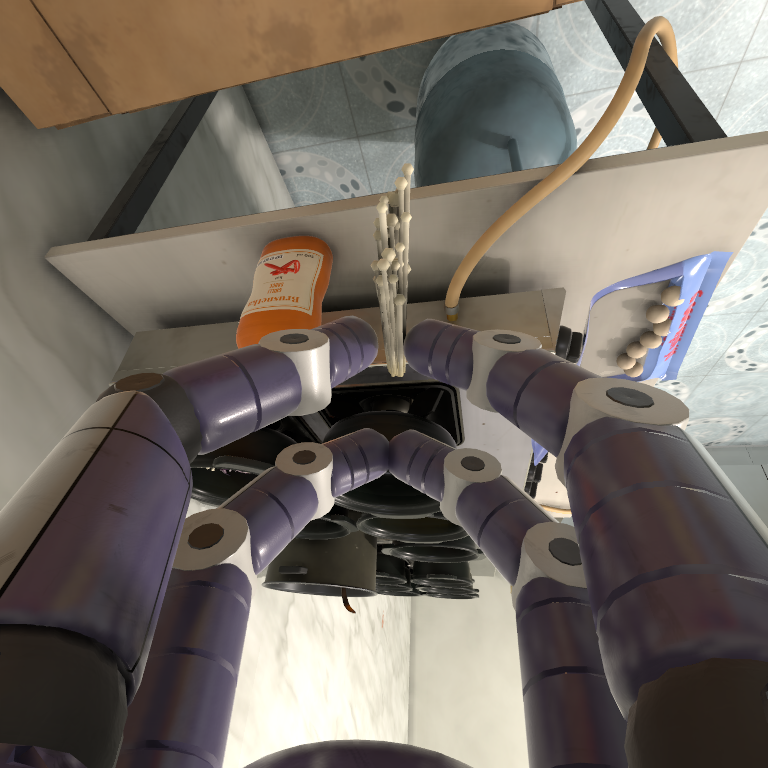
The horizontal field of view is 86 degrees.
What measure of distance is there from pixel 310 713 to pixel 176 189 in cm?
140.1

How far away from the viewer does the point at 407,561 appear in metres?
1.514

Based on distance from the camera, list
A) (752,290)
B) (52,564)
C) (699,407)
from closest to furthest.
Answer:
(52,564) < (752,290) < (699,407)

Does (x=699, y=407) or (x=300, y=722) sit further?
(x=699, y=407)

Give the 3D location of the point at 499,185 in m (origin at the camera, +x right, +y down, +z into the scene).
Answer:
(0.110, -0.190, 0.390)

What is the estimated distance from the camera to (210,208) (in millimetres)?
863

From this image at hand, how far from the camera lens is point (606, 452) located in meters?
0.092

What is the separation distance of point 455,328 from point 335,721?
168.2cm

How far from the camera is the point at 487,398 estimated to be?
0.515 feet

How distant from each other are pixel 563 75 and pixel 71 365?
3.851 feet

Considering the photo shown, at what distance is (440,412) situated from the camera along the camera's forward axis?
1.807 ft

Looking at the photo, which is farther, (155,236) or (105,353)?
(105,353)

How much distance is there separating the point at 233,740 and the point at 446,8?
1.217 m

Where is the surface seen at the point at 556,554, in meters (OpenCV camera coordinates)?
(0.057, 0.057, 0.136)

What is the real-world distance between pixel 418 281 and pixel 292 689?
1.147 meters

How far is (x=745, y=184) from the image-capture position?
374 mm

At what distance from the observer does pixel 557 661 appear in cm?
10.7

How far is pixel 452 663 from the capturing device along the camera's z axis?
8.725 feet

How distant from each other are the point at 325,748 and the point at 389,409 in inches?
19.49

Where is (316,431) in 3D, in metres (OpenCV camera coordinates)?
(-0.099, 0.070, 0.601)

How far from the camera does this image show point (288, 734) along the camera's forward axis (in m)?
1.054

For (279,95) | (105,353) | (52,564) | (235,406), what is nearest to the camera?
(52,564)

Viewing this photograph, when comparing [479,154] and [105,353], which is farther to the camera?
[479,154]
